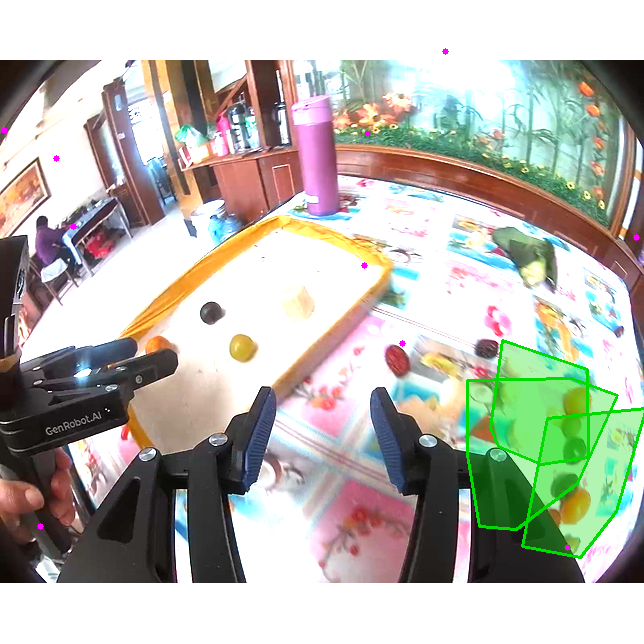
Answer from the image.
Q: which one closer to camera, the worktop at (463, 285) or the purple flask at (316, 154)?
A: the worktop
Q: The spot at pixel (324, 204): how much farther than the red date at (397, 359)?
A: around 196 mm
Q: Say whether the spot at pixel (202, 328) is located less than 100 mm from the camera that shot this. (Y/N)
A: N
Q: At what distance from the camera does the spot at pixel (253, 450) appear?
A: around 78 mm
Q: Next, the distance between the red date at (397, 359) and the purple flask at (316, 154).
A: around 342 mm
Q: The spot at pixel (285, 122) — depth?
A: around 1071 mm
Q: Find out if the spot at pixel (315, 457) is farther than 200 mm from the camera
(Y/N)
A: N
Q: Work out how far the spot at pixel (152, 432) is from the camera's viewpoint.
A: around 187 mm
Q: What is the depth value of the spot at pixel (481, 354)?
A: around 200 mm
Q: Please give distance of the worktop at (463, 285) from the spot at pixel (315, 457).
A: around 255 mm
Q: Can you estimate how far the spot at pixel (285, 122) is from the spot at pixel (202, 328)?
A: around 1457 mm
